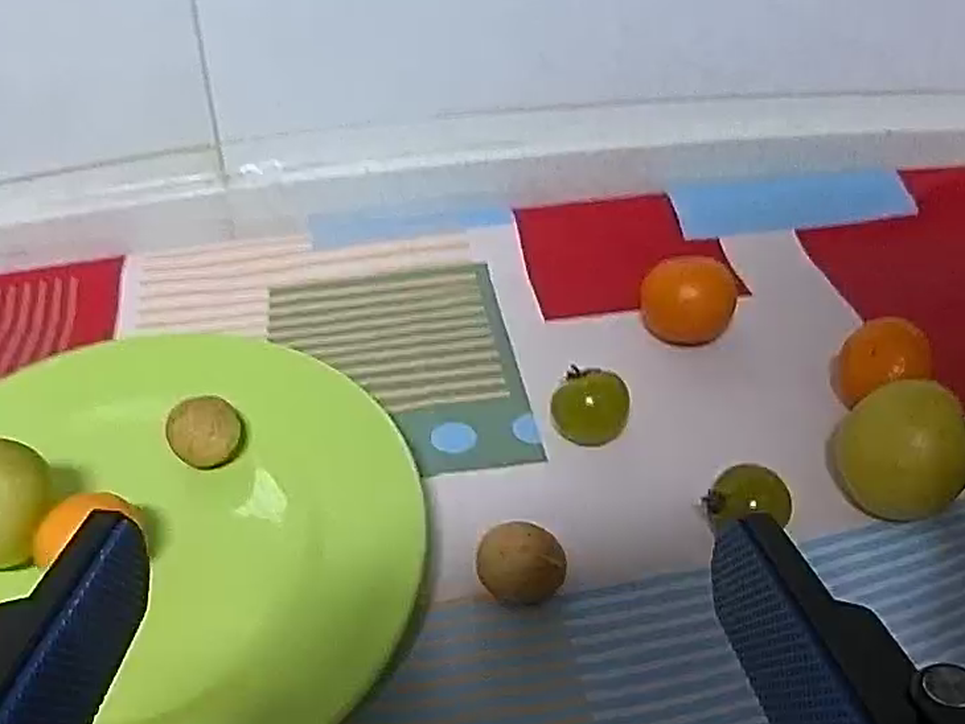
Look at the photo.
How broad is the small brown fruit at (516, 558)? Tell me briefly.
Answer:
About 2.7 centimeters.
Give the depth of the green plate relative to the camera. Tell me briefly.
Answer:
Roughly 25.6 centimeters from the viewpoint.
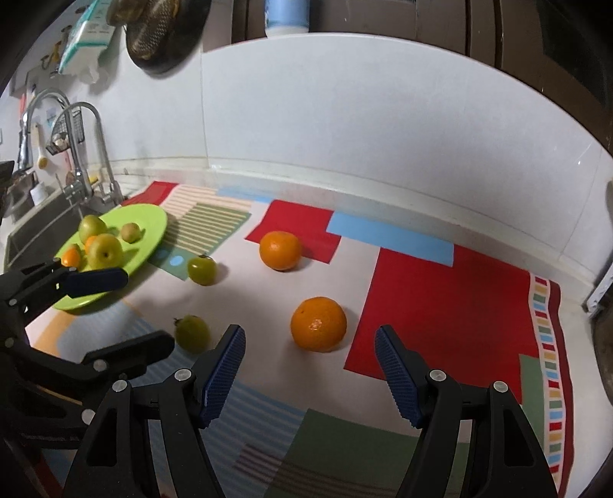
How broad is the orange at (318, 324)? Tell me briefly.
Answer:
About 3.9 centimeters.
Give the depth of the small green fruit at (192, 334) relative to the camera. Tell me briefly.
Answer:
Roughly 15.0 centimeters from the viewpoint.
